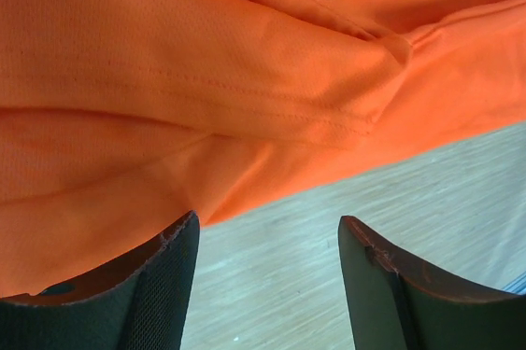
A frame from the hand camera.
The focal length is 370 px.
<question>What's the lateral misalignment of the orange cloth @ [161, 82] relative to the jaws? No need to be exact.</question>
<answer>Left: 4 cm.</answer>
<question>Is the gripper going to be short of the orange cloth @ [161, 82] even after moving 1 cm in the direction it points? Reply YES or NO.</question>
<answer>YES.</answer>
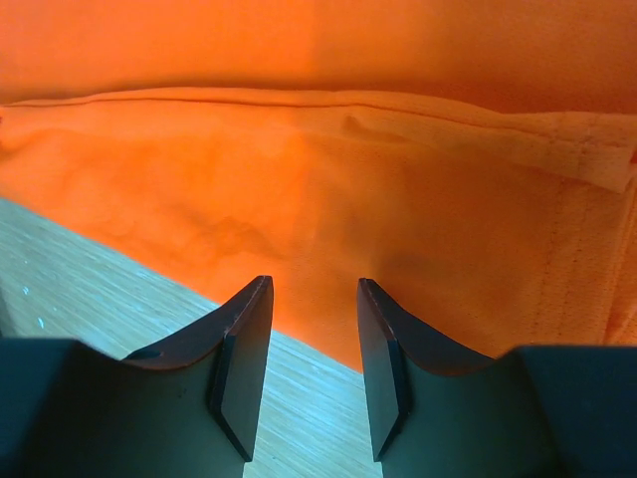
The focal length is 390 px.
<question>What's the lateral misalignment of the orange cloth @ [490, 216] relative to the jaws? No need to be exact.</question>
<answer>Right: 6 cm.</answer>
<question>Is the gripper going to be short of the orange cloth @ [490, 216] even after moving 2 cm in the direction it points? Reply YES or NO.</question>
<answer>NO.</answer>
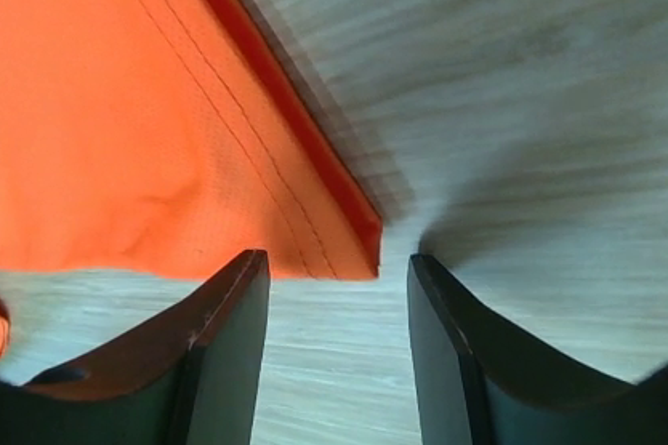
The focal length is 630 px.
<question>What's the lateral misalignment of the orange cloth @ [61, 96] relative to the jaws? No need to be exact.</question>
<answer>Left: 8 cm.</answer>
<question>Is the gripper going to be short of the orange cloth @ [61, 96] even after moving 2.3 cm in the direction it points? Reply YES or NO.</question>
<answer>YES.</answer>
